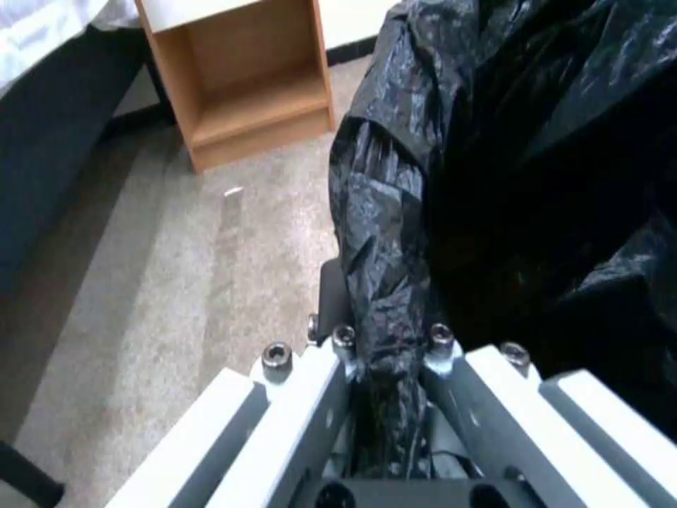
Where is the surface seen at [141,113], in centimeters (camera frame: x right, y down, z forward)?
(-67.6, -36.6, 119.0)

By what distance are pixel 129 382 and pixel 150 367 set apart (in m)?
0.04

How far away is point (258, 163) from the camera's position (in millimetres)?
926

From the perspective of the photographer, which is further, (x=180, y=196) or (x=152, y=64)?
(x=152, y=64)

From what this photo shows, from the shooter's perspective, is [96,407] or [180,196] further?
[180,196]

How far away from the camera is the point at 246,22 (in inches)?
41.11

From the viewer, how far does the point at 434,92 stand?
12.2cm

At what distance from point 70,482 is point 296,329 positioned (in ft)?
1.16

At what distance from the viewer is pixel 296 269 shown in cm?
66.4

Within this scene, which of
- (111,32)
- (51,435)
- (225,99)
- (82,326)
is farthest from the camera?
(225,99)

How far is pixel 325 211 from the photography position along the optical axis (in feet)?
2.47

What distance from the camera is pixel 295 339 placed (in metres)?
0.56

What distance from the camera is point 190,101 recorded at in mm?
958

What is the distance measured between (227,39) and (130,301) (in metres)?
0.68

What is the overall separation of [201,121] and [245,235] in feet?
1.28

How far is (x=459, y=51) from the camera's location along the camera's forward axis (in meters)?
0.13

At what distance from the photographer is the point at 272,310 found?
2.008 ft

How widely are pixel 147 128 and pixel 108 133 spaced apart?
0.13 meters

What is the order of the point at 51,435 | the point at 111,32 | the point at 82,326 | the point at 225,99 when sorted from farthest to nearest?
1. the point at 225,99
2. the point at 111,32
3. the point at 82,326
4. the point at 51,435

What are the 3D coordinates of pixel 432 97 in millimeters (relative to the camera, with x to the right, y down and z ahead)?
(34, -42, 121)

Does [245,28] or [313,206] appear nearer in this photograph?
[313,206]

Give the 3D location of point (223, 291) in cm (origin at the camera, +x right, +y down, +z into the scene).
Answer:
(-21.5, 5.3, 66.0)

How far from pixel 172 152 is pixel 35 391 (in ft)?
2.02
